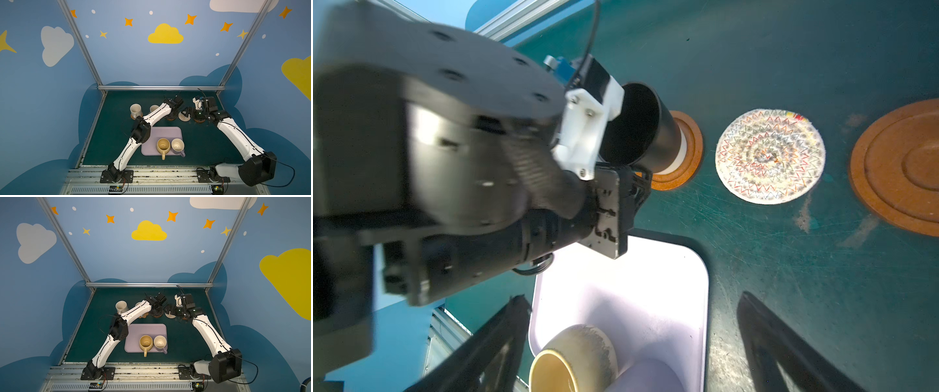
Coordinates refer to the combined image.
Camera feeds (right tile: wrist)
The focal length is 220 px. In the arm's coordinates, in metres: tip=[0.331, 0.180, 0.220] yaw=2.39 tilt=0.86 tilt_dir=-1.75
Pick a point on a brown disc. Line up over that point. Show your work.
Brown disc: at (693, 149)
Spot straight below the gripper: (716, 259)
Gap right in the image ~ -0.015 m
Gap up in the image ~ 0.132 m
Image right, in the arm's axes = (cos(yaw), sin(yaw)) = (cos(2.39), sin(2.39)) = (-0.731, 0.683)
Image up, in the arm's axes = (-sin(yaw), cos(yaw)) = (-0.683, -0.731)
Move = gap right * image right + gap up * image up = -0.015 * (-0.731, 0.683) + 0.132 * (-0.683, -0.731) = (-0.079, -0.107) m
Goal = tip + move = (0.331, 0.180) + (-0.079, -0.107) = (0.252, 0.073) m
Distance to move = sqrt((-0.079)**2 + (-0.107)**2) = 0.133 m
Lined up to begin with (within 0.02 m)? 0.133 >= 0.02, so no
